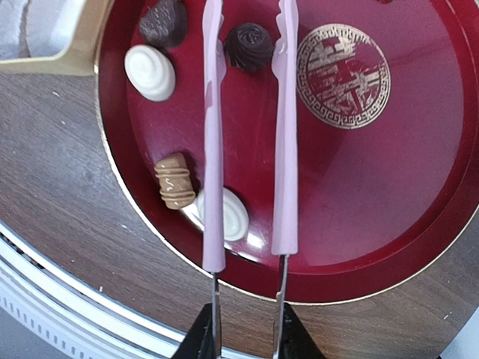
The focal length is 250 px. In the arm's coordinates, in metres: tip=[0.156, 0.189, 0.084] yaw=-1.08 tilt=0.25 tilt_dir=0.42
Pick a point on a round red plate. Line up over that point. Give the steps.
Round red plate: at (388, 116)
Where the gripper would land: (244, 241)
Error right in the image ≈ 0.101 m
Error up in the image ≈ 0.085 m
Image right, in the arm's axes = (cos(yaw), sin(yaw)) = (cos(-1.08), sin(-1.08)) = (0.471, -0.882)
Image up, in the arm's axes = (-sin(yaw), cos(yaw)) = (0.882, 0.471)
Move = error right * image right + error up * image up = 0.101 * (0.471, -0.882) + 0.085 * (0.882, 0.471) = (0.123, -0.049) m
Goal = tip + move = (0.156, 0.189) + (0.123, -0.049) = (0.279, 0.140) m
Distance to move = sqrt(0.123^2 + (-0.049)^2) = 0.132 m
Lined up before moving (within 0.02 m)? 0.132 >= 0.02, so no
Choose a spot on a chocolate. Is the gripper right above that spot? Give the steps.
Chocolate: at (248, 46)
Where the gripper would land: (244, 241)
Error right in the image ≈ 0.004 m
Error up in the image ≈ 0.118 m
Image right, in the arm's axes = (cos(yaw), sin(yaw)) = (cos(-1.08), sin(-1.08)) = (0.471, -0.882)
Image up, in the arm's axes = (-sin(yaw), cos(yaw)) = (0.882, 0.471)
Move = error right * image right + error up * image up = 0.004 * (0.471, -0.882) + 0.118 * (0.882, 0.471) = (0.106, 0.052) m
Goal = tip + move = (0.156, 0.189) + (0.106, 0.052) = (0.262, 0.241) m
Distance to move = sqrt(0.106^2 + 0.052^2) = 0.118 m
Lined up (within 0.02 m)? 0.118 >= 0.02, so no
